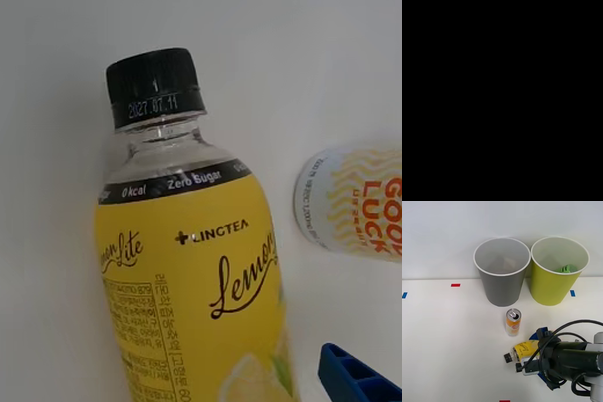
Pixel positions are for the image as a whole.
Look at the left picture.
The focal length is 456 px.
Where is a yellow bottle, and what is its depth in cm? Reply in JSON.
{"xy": [199, 358], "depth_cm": 14.1}
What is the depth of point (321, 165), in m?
0.211
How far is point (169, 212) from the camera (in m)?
0.134
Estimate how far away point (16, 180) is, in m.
0.172
